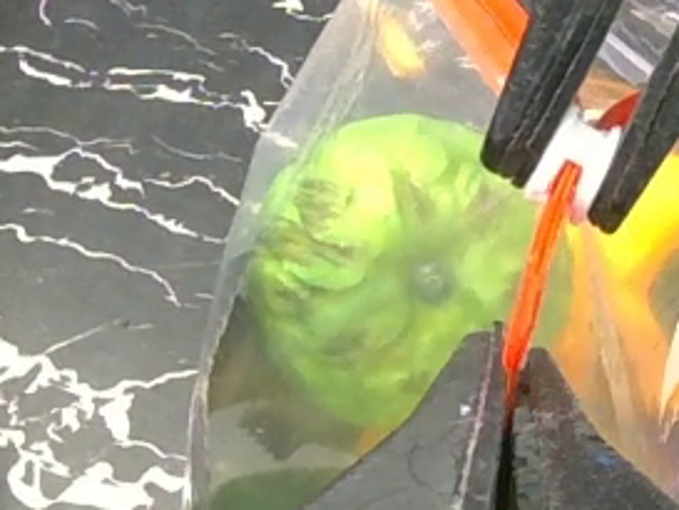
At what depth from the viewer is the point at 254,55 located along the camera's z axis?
0.545 metres

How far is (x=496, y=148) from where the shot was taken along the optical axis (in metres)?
0.149

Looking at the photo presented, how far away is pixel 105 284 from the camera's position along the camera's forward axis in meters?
0.465

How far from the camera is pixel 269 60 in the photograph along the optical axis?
543 mm

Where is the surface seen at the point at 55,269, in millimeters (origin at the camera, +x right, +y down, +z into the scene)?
(-114, 6, 469)

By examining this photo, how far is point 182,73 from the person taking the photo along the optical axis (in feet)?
1.757

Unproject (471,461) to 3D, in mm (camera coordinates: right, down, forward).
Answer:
(13, 19, 100)

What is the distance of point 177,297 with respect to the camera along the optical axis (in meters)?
0.462

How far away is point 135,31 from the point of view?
0.550 metres

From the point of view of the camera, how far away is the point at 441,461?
0.333 feet

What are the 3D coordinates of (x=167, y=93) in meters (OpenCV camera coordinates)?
(-0.078, -0.077, 0.528)

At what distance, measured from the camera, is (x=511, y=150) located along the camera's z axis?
0.148 meters

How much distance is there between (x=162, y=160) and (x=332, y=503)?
1.387ft
